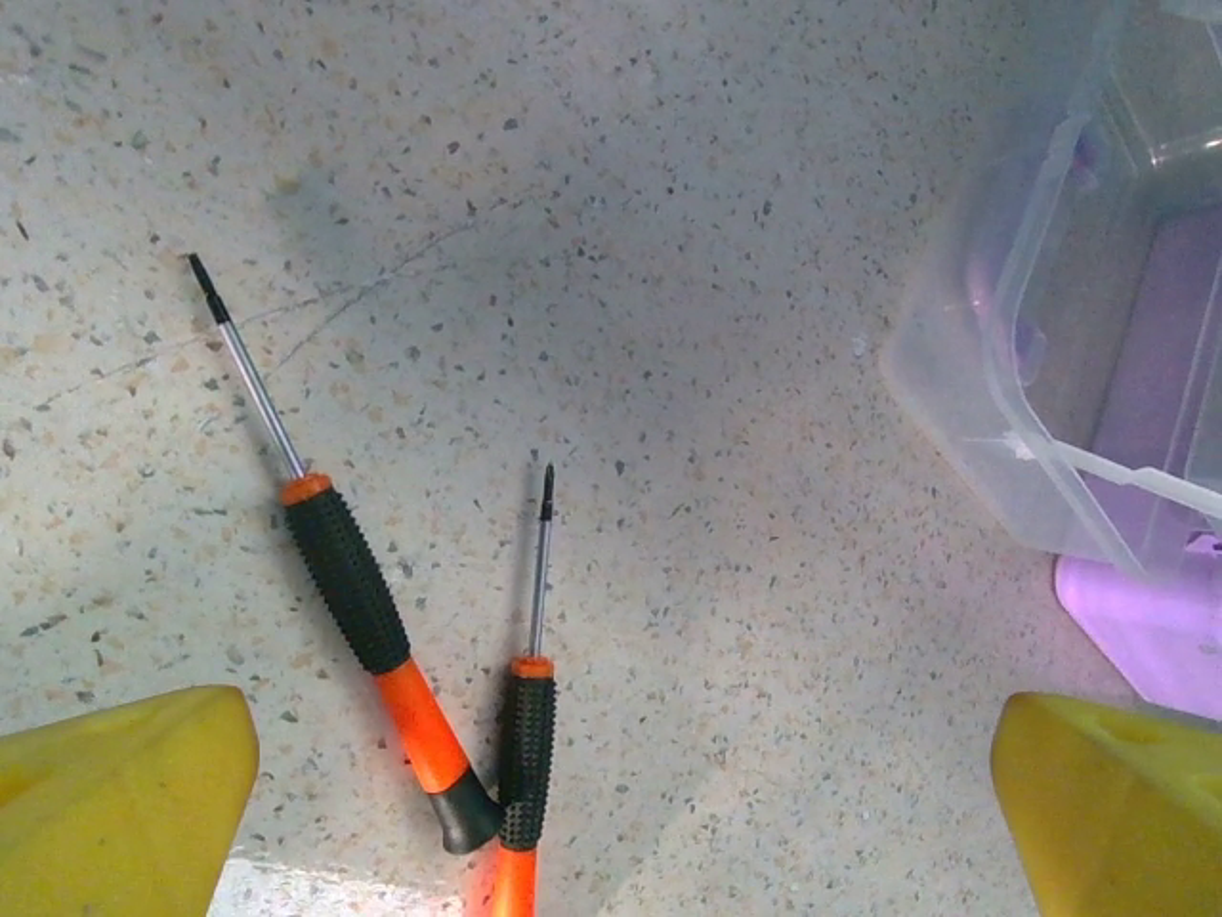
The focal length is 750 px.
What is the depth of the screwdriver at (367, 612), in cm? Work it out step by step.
True size ≈ 14.4 cm
Edges: (193, 255), (480, 844)
Size in pixels = √((480 − 193)² + (844 − 255)²) = 655 px
Distance = focal length × true size / size in pixels = 750 × 14.4 / 655 = 16.5 cm
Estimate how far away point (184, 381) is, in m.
0.152
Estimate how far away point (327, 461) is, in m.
0.168
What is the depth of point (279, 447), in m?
0.158
